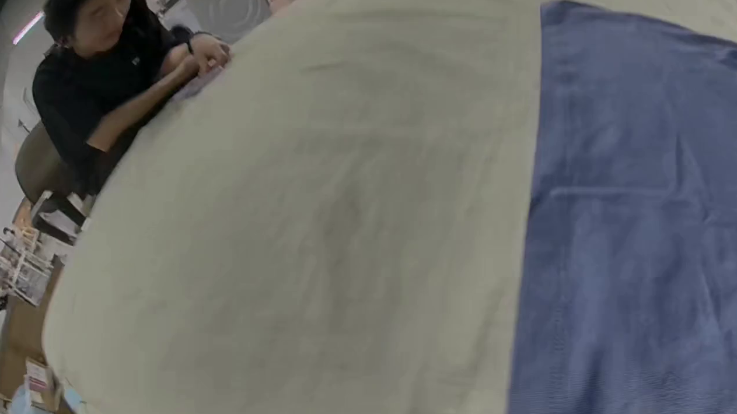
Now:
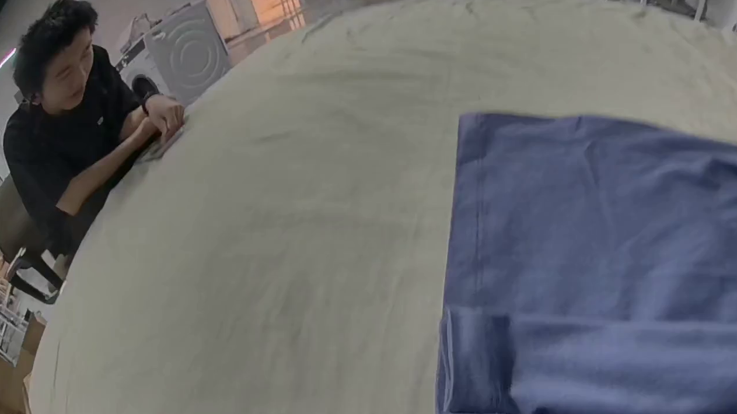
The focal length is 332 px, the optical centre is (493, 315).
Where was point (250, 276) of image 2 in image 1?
[290, 199]
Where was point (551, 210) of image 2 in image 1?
[635, 153]
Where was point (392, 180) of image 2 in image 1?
[458, 107]
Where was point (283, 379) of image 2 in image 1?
[320, 310]
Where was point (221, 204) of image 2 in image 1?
[262, 130]
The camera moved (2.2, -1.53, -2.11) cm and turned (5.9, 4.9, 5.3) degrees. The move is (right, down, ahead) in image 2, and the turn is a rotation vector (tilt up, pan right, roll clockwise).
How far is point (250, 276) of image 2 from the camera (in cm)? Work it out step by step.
In image 1: (290, 199)
Lens distortion: too large to triangulate
Depth by eye ≈ 18.9 cm
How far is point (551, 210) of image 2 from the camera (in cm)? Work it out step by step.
In image 1: (635, 153)
Lens distortion: too large to triangulate
Depth by eye ≈ 19.8 cm
